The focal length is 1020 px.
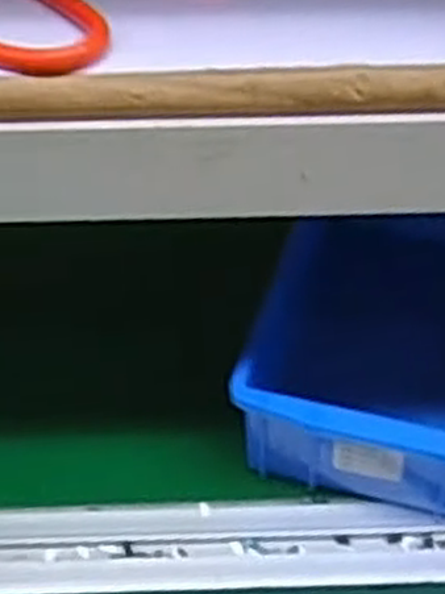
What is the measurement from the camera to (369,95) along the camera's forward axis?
305mm

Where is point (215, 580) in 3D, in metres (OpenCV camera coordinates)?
(-0.003, 0.122, 0.445)

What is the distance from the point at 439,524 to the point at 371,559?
0.035 metres

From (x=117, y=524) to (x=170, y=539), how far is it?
0.083ft

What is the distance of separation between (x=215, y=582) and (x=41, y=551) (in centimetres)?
7.8

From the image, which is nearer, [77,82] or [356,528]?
[77,82]

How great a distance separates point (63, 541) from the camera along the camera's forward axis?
1.503 feet

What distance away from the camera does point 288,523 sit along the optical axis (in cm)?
46.1

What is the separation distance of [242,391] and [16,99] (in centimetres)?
17.4

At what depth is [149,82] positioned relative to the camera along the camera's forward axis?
0.303 m

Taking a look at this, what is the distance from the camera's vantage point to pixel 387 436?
16.45 inches

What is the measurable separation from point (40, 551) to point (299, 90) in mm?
253

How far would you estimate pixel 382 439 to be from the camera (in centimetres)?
41.8

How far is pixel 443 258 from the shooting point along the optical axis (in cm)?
58.2

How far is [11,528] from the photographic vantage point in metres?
0.465

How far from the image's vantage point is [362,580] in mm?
448

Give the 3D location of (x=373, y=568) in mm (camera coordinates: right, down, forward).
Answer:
(66, 119, 450)

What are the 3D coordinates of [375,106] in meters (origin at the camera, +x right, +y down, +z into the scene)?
(0.047, -0.058, 0.308)

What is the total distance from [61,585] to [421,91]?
267 mm
